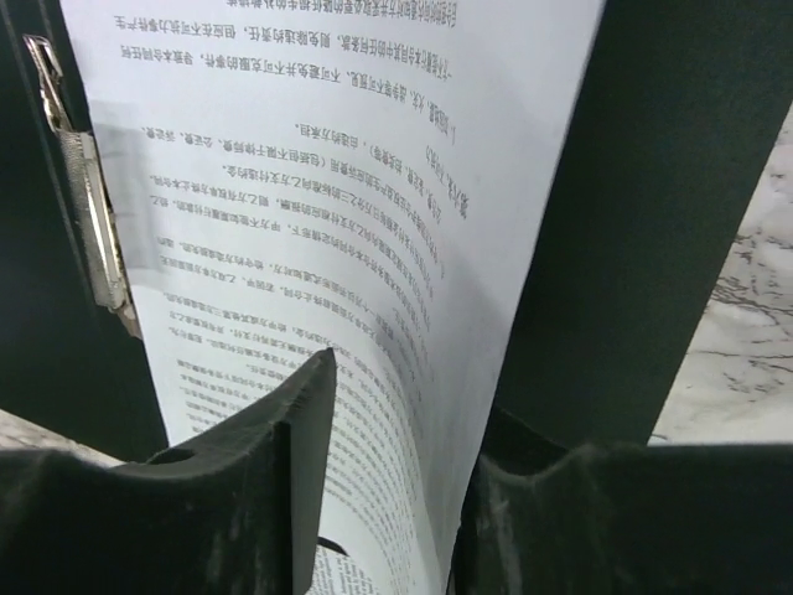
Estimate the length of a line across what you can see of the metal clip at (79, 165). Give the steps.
Physical size ≈ 11.9 cm
Edges: (45, 38), (121, 320)
Apparent size = √((121 − 45)² + (320 − 38)²) = 292 px
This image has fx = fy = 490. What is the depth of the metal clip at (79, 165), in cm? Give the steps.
Distance = focal length × physical size ÷ apparent size = 490 × 11.9 ÷ 292 = 20.0 cm
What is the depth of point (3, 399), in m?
0.326
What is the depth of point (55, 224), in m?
0.222
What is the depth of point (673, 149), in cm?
12.3
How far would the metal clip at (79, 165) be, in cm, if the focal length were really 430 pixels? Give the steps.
Distance = focal length × physical size ÷ apparent size = 430 × 11.9 ÷ 292 = 17.5 cm
